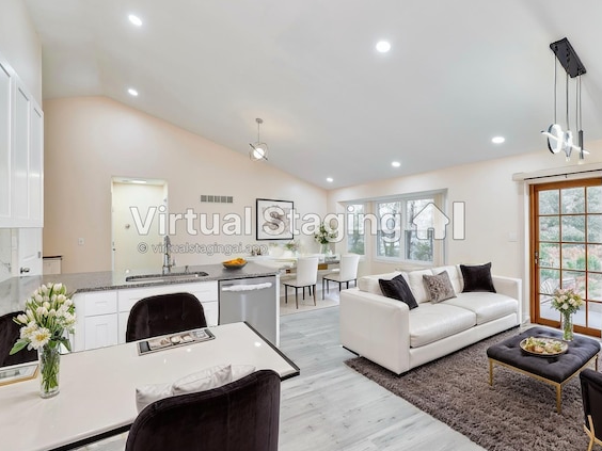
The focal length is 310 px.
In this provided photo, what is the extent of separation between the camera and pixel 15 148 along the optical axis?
201cm

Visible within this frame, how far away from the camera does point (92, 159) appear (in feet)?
16.9

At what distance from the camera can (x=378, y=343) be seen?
2.91m

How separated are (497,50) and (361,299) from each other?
2550 millimetres

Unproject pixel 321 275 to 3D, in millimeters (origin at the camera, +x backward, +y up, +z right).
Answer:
(-6208, -1024, 425)

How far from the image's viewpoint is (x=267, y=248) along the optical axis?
263 inches

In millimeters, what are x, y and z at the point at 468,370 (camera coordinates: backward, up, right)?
(-2863, -1362, 1567)

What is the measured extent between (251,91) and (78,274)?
293 cm

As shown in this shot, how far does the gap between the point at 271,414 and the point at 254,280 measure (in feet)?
7.23

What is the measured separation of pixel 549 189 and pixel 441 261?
196cm

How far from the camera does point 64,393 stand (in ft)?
3.57

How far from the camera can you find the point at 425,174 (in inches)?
213

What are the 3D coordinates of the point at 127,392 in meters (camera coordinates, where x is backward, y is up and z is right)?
(-1.11, -0.61, -0.63)

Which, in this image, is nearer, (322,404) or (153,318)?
(153,318)

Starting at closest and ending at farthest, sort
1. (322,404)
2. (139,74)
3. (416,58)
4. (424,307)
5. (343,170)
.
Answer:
(322,404)
(416,58)
(424,307)
(139,74)
(343,170)

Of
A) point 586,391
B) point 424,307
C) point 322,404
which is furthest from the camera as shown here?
point 424,307

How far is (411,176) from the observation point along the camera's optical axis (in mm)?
5631

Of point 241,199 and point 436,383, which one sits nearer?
point 436,383

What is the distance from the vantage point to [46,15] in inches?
127

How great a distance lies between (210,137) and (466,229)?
4.86 metres

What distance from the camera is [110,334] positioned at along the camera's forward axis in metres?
2.49

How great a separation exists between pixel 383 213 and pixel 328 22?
4610 mm

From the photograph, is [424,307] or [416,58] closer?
[416,58]
